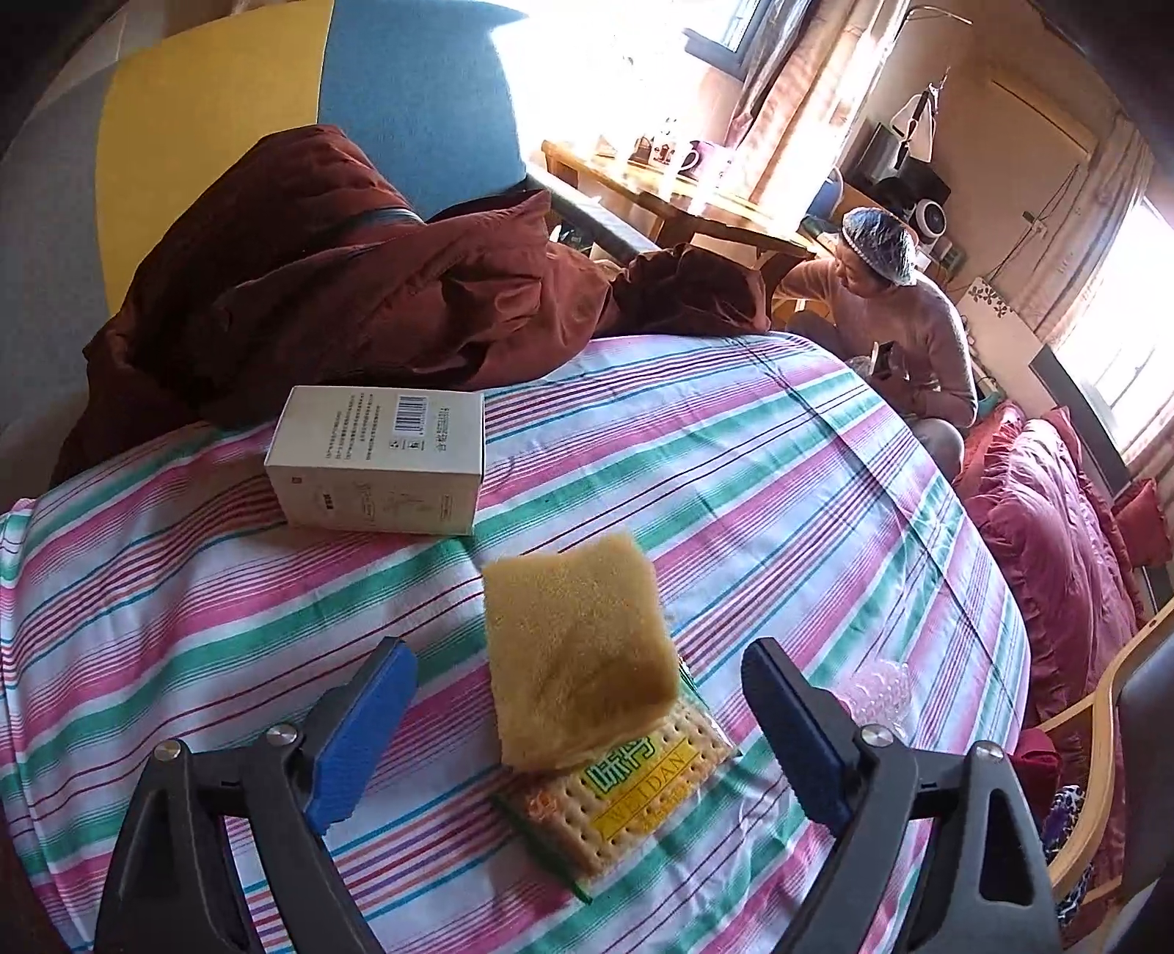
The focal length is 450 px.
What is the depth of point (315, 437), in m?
0.17
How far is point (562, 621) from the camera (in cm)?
12.9
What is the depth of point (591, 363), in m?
0.33
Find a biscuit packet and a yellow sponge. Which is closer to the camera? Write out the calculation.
Biscuit packet: pixel (580, 820), depth ≈ 14.7 cm
Yellow sponge: pixel (580, 647), depth ≈ 12.5 cm
Comparison: 12.5 < 14.7
Closer to the camera: yellow sponge
